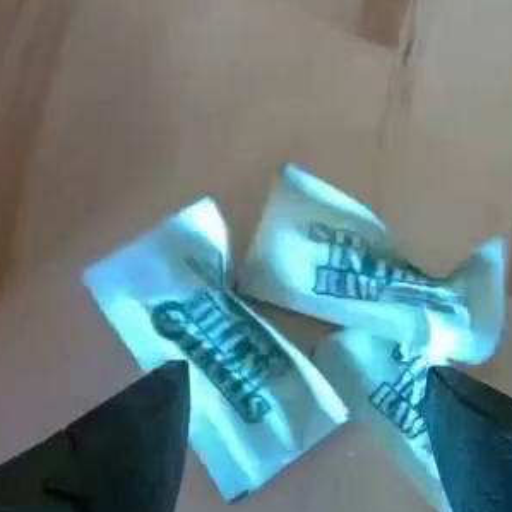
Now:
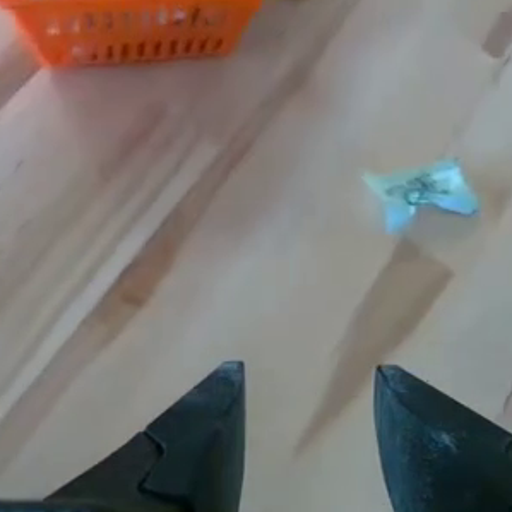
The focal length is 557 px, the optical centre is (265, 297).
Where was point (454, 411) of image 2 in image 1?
on the gripper
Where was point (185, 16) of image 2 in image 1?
out of view
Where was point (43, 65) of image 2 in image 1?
out of view
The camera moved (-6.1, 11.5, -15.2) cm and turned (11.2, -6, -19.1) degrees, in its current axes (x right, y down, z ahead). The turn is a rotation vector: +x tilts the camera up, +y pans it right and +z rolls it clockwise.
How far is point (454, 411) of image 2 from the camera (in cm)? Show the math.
Match in image 1: it moves with the camera, so can't triangulate
Depth ≈ 8.4 cm
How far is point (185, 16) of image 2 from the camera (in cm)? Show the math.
Match in image 1: out of view, so can't triangulate
Depth ≈ 22.8 cm
